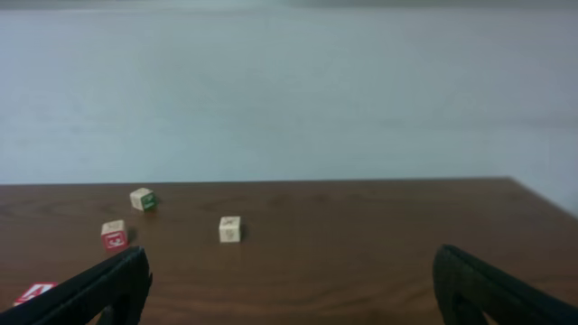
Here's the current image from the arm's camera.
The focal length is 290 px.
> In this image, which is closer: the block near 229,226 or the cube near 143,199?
The block
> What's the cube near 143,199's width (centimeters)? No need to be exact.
Roughly 4 cm
